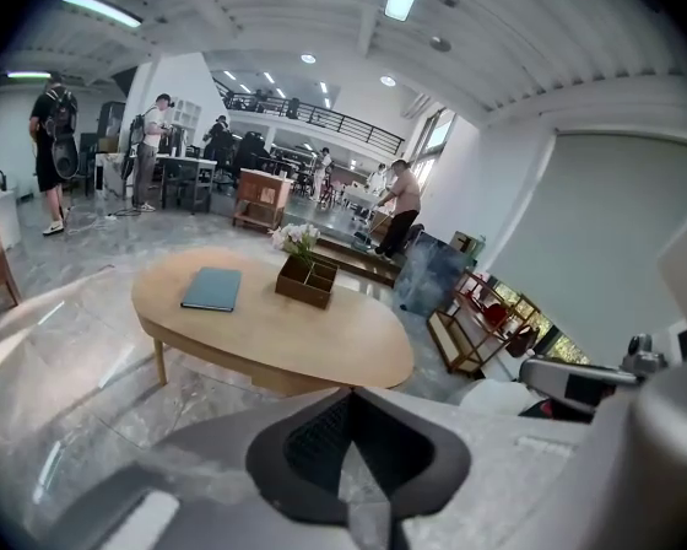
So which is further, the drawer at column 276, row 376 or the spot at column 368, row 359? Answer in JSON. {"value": "spot at column 368, row 359"}
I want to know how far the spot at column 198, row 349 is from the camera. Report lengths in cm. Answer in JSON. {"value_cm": 37.0}
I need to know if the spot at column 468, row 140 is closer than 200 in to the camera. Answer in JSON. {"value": true}
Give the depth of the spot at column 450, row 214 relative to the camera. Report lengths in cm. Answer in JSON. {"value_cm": 231.6}
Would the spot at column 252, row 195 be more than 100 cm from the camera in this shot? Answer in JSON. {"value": true}
